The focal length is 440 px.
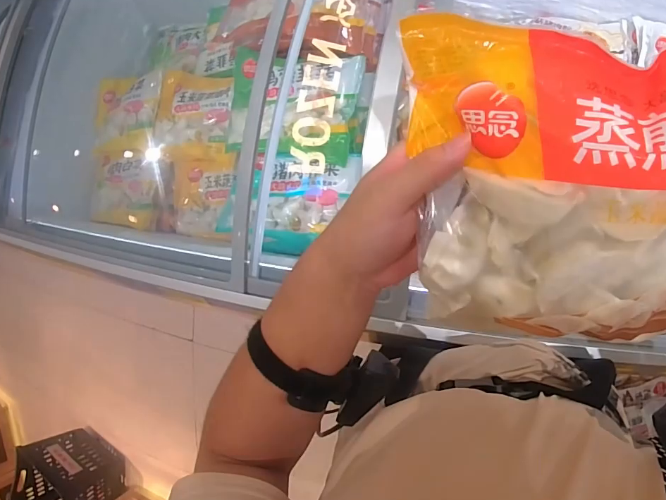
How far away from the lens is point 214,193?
3.102 ft

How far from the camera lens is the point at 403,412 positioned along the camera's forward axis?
0.318m

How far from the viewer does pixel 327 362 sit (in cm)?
31.0

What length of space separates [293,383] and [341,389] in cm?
4.1

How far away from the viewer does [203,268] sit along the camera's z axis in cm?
57.9

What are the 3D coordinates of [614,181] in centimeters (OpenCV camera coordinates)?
(13.8, -3.6, 18.2)

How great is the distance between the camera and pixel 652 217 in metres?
0.184

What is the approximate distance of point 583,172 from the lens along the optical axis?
0.627 ft

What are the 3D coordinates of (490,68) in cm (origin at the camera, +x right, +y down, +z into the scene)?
(8.1, -10.2, 21.5)

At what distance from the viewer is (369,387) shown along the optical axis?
0.339 meters

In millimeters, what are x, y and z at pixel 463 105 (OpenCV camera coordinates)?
(69, -81, 225)

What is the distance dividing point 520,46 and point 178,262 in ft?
1.728

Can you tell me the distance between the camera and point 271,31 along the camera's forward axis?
19.99 inches

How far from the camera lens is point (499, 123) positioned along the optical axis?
0.695ft
